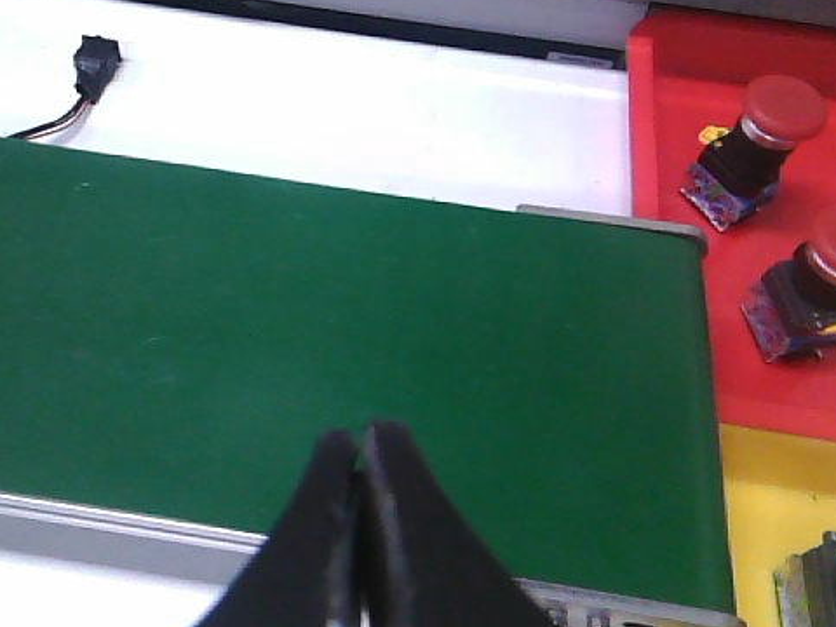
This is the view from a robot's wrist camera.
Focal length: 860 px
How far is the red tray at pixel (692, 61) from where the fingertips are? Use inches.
17.5 inches from the fingertips.
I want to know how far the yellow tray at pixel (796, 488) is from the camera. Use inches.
I'd say 14.2 inches.
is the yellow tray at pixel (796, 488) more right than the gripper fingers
yes
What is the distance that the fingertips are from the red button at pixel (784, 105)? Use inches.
roughly 13.6 inches
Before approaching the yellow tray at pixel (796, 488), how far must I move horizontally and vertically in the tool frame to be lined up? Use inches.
It's 7.1 inches right and 5.7 inches down.
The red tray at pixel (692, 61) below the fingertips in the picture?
No.
